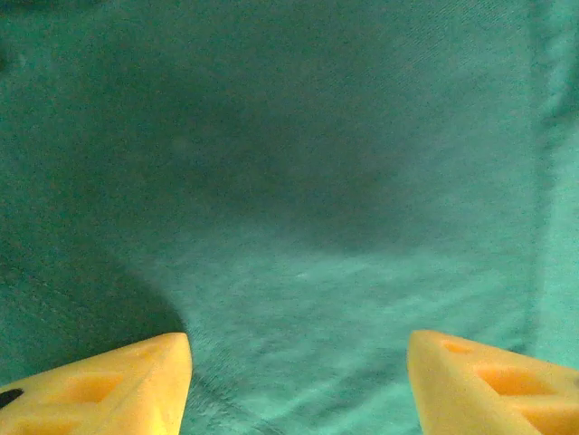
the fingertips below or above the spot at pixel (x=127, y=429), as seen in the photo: above
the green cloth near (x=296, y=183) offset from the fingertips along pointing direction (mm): 30
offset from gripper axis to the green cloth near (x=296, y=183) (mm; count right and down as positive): -1, -35
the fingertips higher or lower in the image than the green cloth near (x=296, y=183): lower
